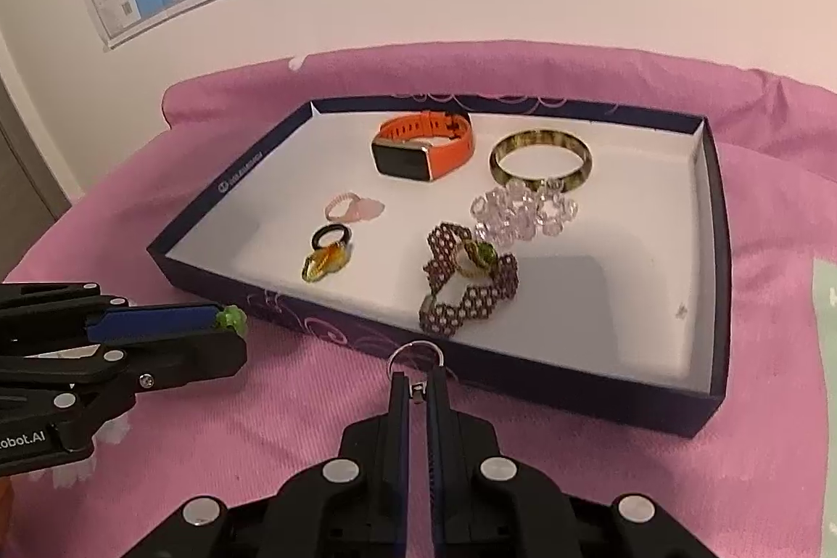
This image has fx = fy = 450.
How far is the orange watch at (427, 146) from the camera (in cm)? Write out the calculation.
True span ≈ 6.4 cm
Edges: (371, 146), (473, 146)
Span in pixels = 473 - 371 = 102 px
Distance = focal length × true span / span in pixels = 450 × 6.4 / 102 = 28.2 cm
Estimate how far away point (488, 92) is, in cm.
33.7
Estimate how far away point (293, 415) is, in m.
0.177
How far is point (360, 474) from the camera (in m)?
0.078
